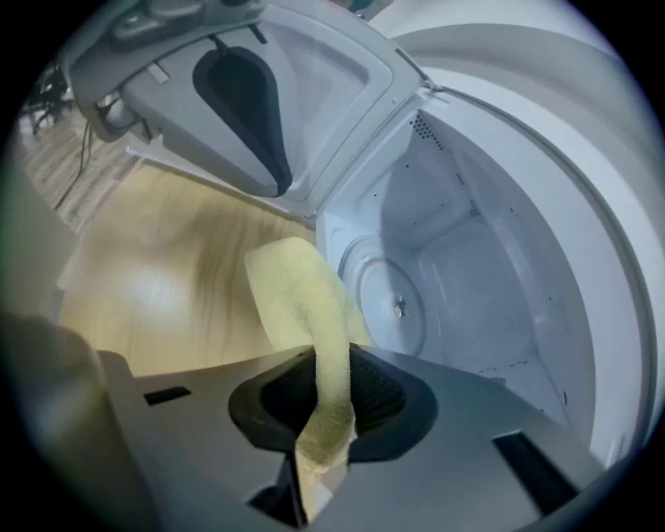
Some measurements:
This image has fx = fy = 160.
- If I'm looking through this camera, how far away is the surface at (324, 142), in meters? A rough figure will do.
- Depth: 0.15 m.
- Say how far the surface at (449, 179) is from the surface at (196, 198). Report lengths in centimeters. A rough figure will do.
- 37 cm
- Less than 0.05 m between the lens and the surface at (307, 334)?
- No
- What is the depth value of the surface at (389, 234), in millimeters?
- I'd say 304 mm.
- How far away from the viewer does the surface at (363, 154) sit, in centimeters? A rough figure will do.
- The surface at (363, 154) sits about 16 cm away.
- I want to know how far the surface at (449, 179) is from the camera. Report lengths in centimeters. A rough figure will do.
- That's 19 cm.
